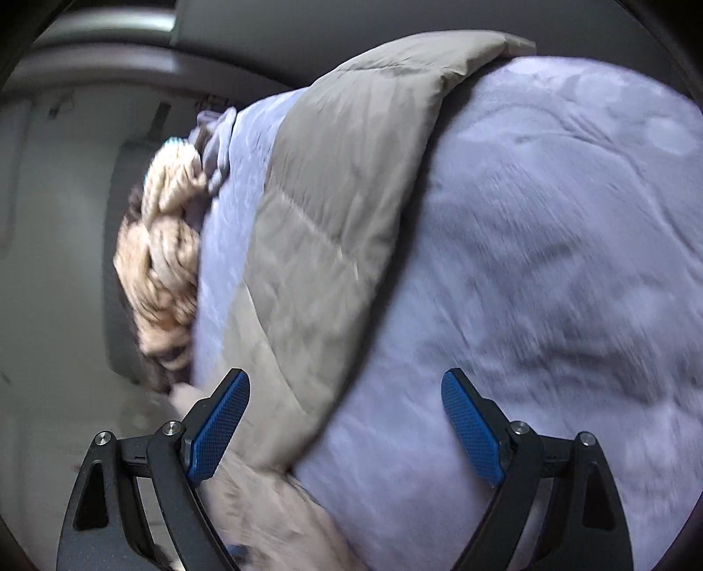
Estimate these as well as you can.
Where in the image do you see the outstretched sleeve, and how far from the camera (in mm)?
(325, 211), 136mm
quick check: the point at (222, 188) or the point at (380, 174) closer to cam?
The point at (380, 174)
Tell me the distance from the viewpoint to the bedspread located at (548, 263). I need it in mm.
~70mm
depth of the point at (169, 302)
I need it in mm.
~568mm
